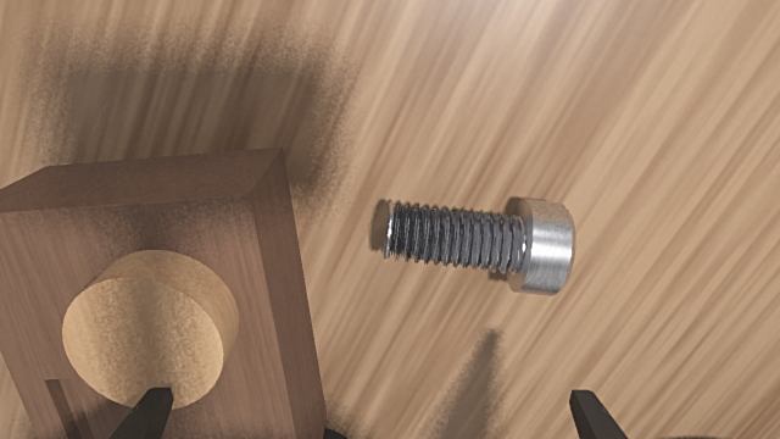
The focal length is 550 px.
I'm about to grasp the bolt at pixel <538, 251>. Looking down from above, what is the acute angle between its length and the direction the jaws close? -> 5°
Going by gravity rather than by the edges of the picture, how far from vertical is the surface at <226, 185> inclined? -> 0°
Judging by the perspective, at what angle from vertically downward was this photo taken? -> 22°
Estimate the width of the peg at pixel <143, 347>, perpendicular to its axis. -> 0.041 metres
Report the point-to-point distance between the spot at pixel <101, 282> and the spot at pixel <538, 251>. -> 0.120 metres
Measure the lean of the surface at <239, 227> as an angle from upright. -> 90°
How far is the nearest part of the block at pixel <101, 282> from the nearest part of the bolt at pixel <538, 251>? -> 0.031 metres
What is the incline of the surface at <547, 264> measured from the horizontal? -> 6°
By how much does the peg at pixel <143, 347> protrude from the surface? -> 0.016 metres
